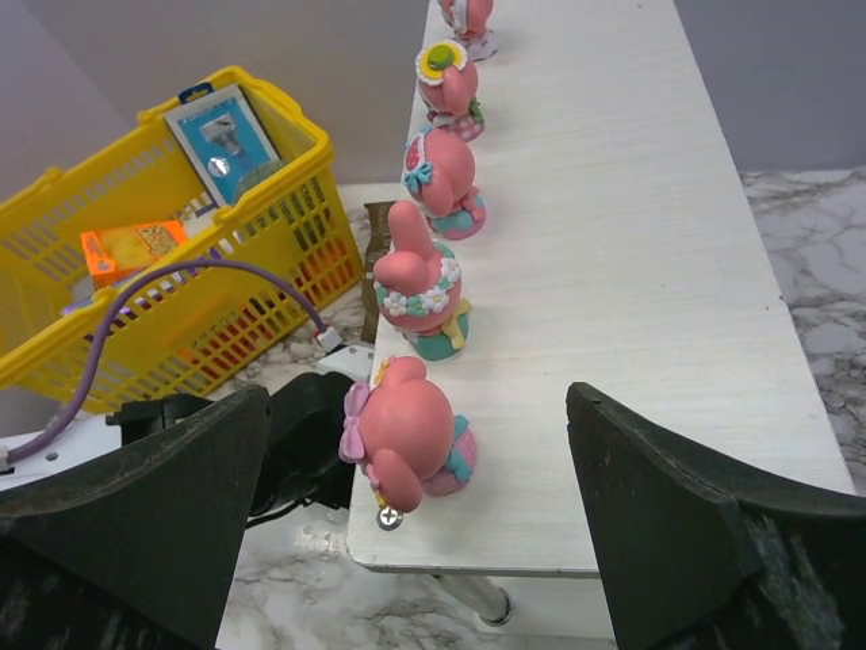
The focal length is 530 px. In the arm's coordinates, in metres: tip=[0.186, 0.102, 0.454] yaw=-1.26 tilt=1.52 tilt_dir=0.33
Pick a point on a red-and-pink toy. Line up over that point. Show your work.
Red-and-pink toy: pixel (413, 447)
Going straight down, the gripper lands at: (481, 507)
Offset right in the picture ≈ -0.015 m
Offset up in the picture ≈ 0.007 m
Picture right, in the arm's axes = (cos(yaw), sin(yaw)) = (cos(-1.26), sin(-1.26)) = (0.306, -0.952)
Picture up, in the arm's axes = (-sin(yaw), cos(yaw)) = (0.952, 0.306)
Move = offset right · picture right + offset up · picture up = -0.015 · (0.306, -0.952) + 0.007 · (0.952, 0.306) = (0.002, 0.016) m
New position = tip + move = (0.186, 0.102) + (0.002, 0.016) = (0.188, 0.118) m
Length of the move = √(0.002² + 0.016²) = 0.016 m
Lined up to begin with (within 0.02 m)? 0.016 < 0.02, so yes
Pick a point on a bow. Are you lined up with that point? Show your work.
Bow: pixel (353, 452)
Going straight down, the gripper lands at: (481, 507)
Offset right in the picture ≈ -0.037 m
Offset up in the picture ≈ 0.007 m
Picture right, in the arm's axes = (cos(yaw), sin(yaw)) = (cos(-1.26), sin(-1.26)) = (0.306, -0.952)
Picture up, in the arm's axes = (-sin(yaw), cos(yaw)) = (0.952, 0.306)
Move = offset right · picture right + offset up · picture up = -0.037 · (0.306, -0.952) + 0.007 · (0.952, 0.306) = (-0.005, 0.037) m
New position = tip + move = (0.186, 0.102) + (-0.005, 0.037) = (0.181, 0.139) m
Length of the move = √((-0.005)² + 0.037²) = 0.037 m
Lined up (within 0.02 m)? 0.037 ≥ 0.02, so no
